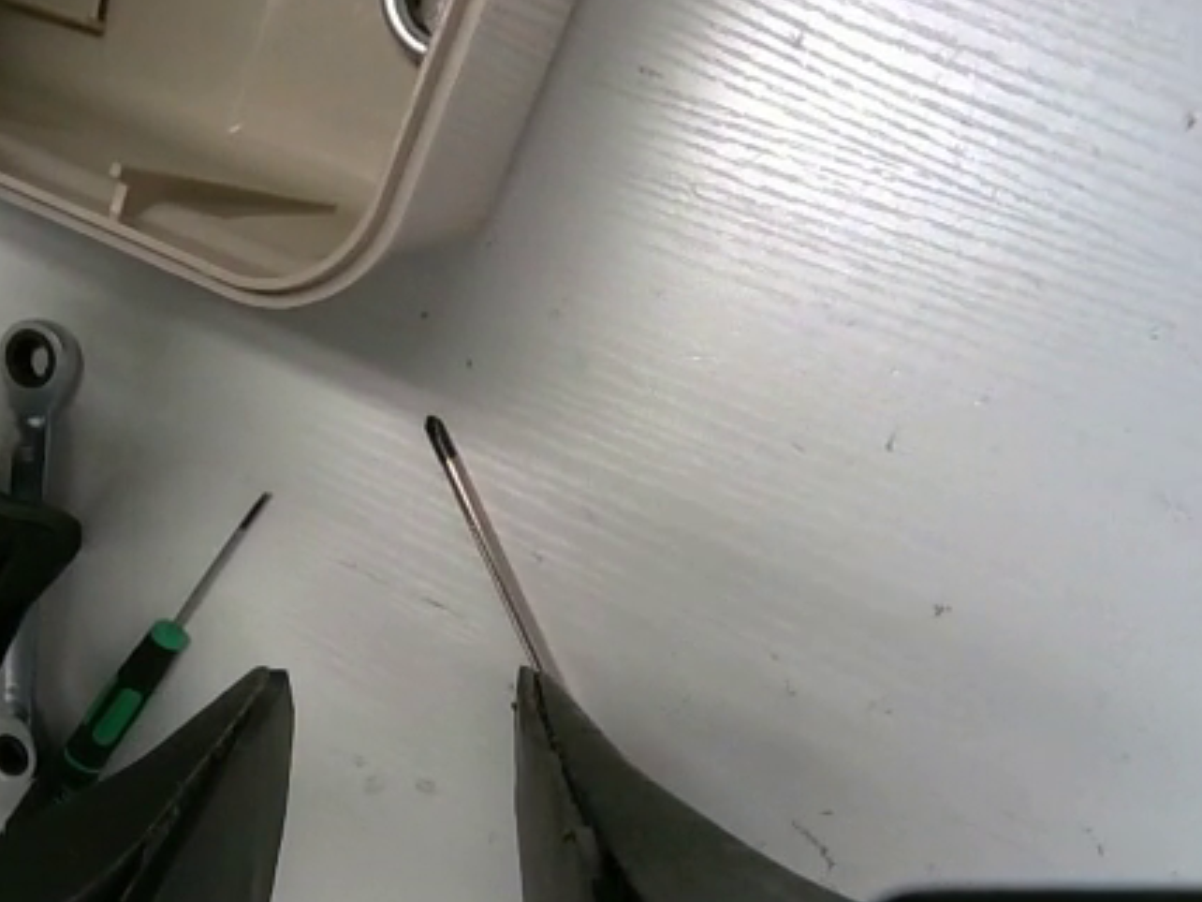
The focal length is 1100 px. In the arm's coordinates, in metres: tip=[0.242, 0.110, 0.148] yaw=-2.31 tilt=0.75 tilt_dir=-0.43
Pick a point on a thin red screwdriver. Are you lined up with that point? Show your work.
Thin red screwdriver: pixel (492, 554)
Where the gripper would land, going straight down: (573, 546)
Offset right in the picture ≈ -0.020 m
Offset up in the picture ≈ -0.003 m
Picture right, in the arm's axes = (cos(yaw), sin(yaw)) = (cos(-2.31), sin(-2.31)) = (-0.674, -0.739)
Picture up, in the arm's axes = (-sin(yaw), cos(yaw)) = (0.739, -0.674)
Move = offset right · picture right + offset up · picture up = -0.020 · (-0.674, -0.739) + (-0.003) · (0.739, -0.674) = (0.011, 0.017) m
New position = tip + move = (0.242, 0.110) + (0.011, 0.017) = (0.253, 0.127) m
Length of the move = √(0.011² + 0.017²) = 0.02025 m
Lined up (within 0.02 m)? 0.02025 ≥ 0.02, so no
